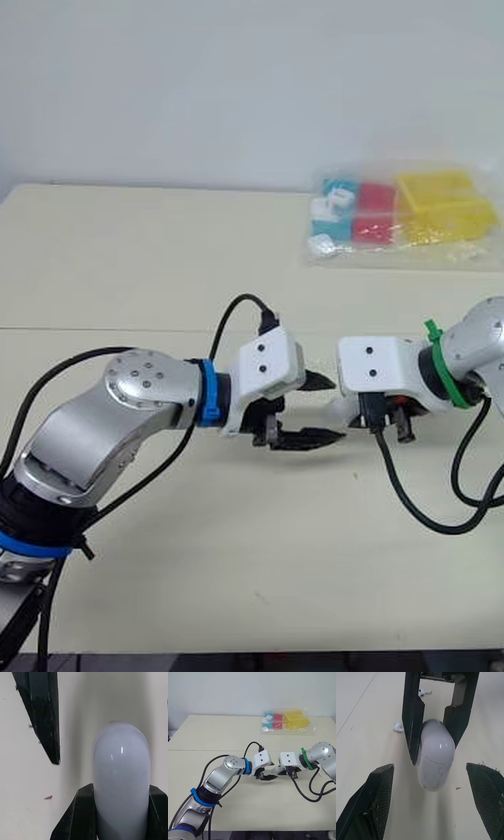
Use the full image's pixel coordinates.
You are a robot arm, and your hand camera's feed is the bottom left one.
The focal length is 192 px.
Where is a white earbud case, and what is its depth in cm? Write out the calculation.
Location: (120, 764)
Edges: (93, 788), (149, 788)
Apparent size = 149 - 93 = 56 px
True size ≈ 2.0 cm
Depth = focal length * true size / apparent size = 192 * 2.0 / 56 = 6.9 cm
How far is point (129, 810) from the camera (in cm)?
6.8
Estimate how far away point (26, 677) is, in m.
0.063
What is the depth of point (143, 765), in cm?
6.8
